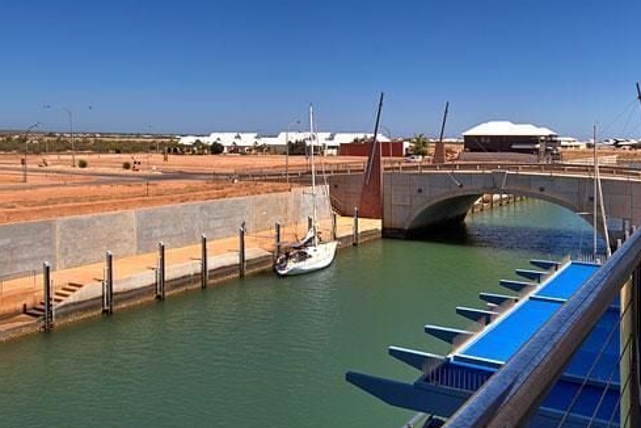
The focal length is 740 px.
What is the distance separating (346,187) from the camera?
35564mm

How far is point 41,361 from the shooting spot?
1534 cm

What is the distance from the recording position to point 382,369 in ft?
46.6

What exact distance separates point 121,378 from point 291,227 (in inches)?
644

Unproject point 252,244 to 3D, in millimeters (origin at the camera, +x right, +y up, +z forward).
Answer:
(-2427, -1137, 27163)

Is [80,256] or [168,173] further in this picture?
[168,173]

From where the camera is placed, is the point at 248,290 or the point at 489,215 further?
the point at 489,215

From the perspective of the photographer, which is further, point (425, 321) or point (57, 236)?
point (57, 236)

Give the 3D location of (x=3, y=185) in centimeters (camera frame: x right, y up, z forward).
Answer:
(-1326, 112, 3300)

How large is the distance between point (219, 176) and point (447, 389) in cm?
3083

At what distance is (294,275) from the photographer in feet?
78.0

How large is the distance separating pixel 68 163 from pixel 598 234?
1519 inches

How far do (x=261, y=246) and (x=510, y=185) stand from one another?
10589mm

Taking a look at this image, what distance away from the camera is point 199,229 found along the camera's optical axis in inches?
1033

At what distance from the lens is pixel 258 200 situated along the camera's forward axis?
28.9 metres

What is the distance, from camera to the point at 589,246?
97.6 feet

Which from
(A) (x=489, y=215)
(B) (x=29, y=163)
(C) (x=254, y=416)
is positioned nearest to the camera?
(C) (x=254, y=416)

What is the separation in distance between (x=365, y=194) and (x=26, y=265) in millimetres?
17393

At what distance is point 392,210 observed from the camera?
3368cm

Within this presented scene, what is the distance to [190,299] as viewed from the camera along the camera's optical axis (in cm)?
2087

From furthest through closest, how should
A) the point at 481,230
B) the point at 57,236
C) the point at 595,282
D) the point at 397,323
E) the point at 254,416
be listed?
1. the point at 481,230
2. the point at 57,236
3. the point at 397,323
4. the point at 254,416
5. the point at 595,282

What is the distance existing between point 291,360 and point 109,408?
3.78 meters

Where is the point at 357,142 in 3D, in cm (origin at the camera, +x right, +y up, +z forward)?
(355, 670, 7010)
